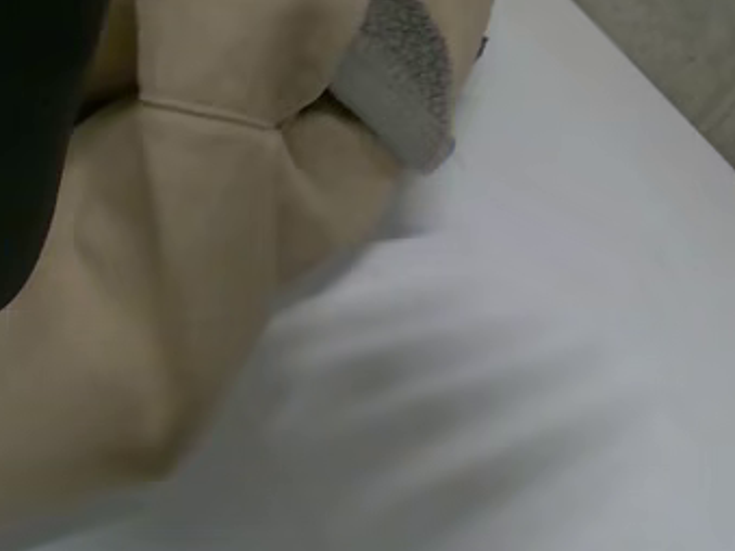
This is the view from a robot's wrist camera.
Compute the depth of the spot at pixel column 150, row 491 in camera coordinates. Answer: around 216 mm
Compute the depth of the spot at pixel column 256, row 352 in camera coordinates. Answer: around 262 mm
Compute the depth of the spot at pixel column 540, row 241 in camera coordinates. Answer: around 394 mm
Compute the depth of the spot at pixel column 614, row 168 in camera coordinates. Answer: around 509 mm
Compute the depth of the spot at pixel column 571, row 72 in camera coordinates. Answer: around 599 mm
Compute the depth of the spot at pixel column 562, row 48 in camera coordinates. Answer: around 626 mm
